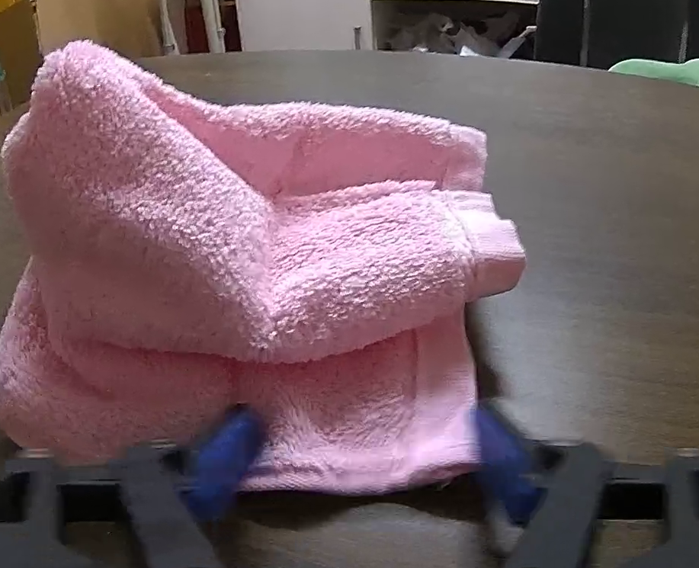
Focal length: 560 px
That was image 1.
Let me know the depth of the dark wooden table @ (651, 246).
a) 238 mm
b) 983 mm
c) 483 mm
a
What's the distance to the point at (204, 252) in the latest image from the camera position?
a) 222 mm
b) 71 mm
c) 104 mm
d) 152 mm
d
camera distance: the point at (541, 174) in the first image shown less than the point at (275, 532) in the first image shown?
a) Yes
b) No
b
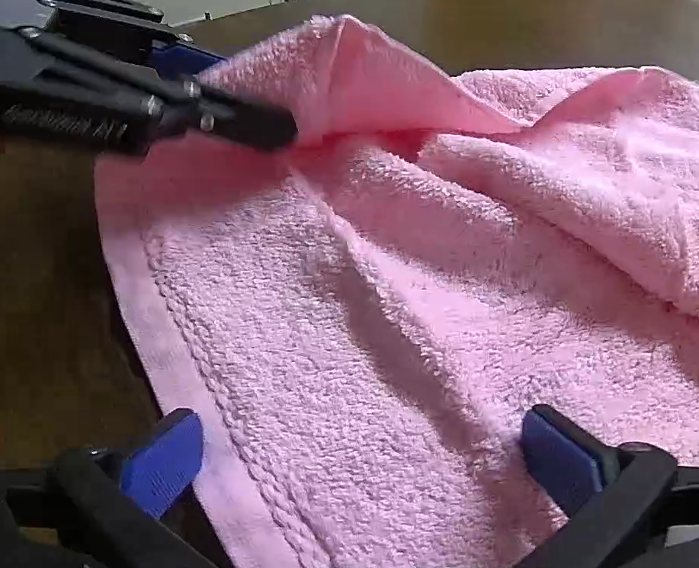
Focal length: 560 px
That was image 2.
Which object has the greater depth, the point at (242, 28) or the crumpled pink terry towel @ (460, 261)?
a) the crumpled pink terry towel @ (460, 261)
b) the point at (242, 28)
b
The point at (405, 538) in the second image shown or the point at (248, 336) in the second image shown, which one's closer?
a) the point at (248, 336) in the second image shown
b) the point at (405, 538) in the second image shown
b
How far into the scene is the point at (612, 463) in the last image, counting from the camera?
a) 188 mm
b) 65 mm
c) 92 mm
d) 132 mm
c
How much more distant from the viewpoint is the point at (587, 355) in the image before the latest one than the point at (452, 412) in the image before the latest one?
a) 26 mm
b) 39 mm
a
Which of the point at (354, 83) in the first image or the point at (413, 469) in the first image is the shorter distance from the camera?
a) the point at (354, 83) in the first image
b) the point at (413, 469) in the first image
b
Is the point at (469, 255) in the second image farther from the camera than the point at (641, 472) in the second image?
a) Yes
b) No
a
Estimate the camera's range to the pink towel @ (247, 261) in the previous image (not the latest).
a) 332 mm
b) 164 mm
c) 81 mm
b
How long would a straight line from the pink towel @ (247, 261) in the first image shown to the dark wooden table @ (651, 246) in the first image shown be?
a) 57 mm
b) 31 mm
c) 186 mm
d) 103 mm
c
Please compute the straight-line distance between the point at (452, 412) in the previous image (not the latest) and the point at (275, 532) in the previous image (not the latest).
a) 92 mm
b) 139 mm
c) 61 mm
c
